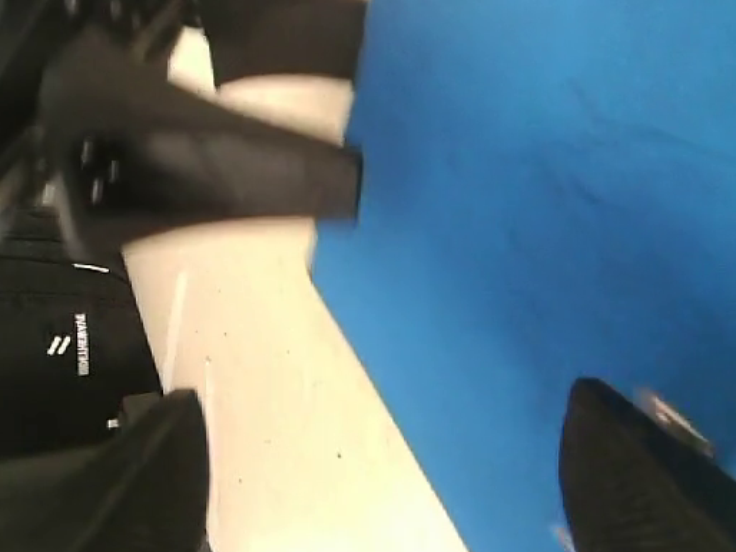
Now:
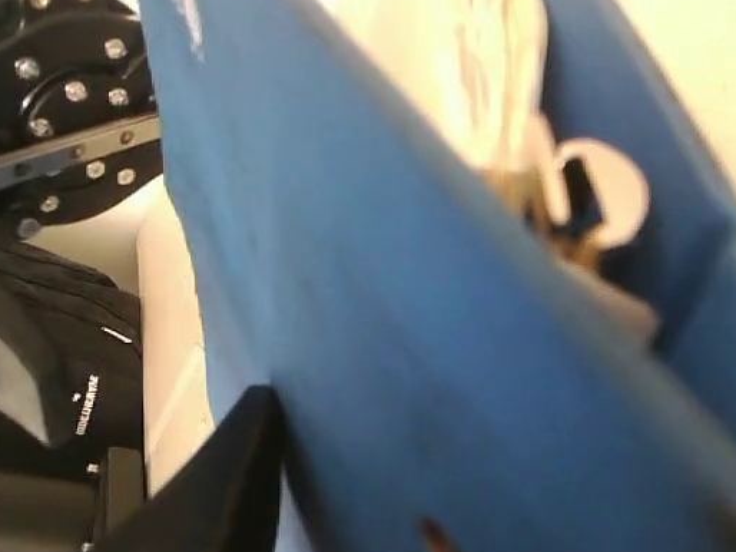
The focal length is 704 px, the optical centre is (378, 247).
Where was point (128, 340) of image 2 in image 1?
[106, 269]
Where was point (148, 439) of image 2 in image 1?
[162, 373]
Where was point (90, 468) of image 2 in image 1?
[110, 423]
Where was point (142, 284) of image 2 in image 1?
hidden
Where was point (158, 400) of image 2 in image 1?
[156, 330]
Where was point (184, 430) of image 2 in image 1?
[190, 364]
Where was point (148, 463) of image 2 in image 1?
hidden
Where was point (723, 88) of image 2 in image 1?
out of view
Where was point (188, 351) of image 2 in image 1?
[169, 277]
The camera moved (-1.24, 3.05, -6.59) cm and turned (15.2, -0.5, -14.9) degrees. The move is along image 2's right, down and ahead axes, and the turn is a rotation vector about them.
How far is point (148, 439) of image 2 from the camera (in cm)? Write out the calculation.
In image 1: (162, 373)
Lens distortion: small
With the camera's turn undone = (162, 373) rotated by (-15.2, 0.5, 14.9) degrees = (100, 511)
Shift in y = 511 - 439 = 72 px
Pixels from centre = 511 - 247 = 264 px
Depth = (focal length · move down - pixels from centre · move ahead) / shift = (704 · 3.05 - 264 · (-6.59)) / 72 = (2147.2 - (-1739.76)) / 72 = 3886.96 / 72 = 54.0 cm
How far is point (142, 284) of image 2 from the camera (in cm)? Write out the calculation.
In image 1: hidden, so can't triangulate
Depth ≈ 75.1 cm
